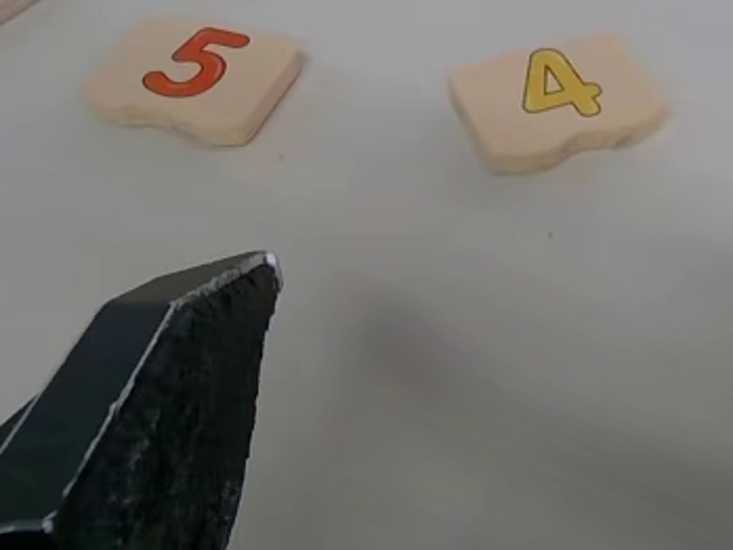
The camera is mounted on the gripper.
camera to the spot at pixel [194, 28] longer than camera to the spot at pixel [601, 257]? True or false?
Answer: True
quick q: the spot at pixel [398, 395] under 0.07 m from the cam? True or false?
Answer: False
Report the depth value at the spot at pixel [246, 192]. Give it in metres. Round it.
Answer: About 0.14 m
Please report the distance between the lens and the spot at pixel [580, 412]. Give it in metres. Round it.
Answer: About 0.11 m
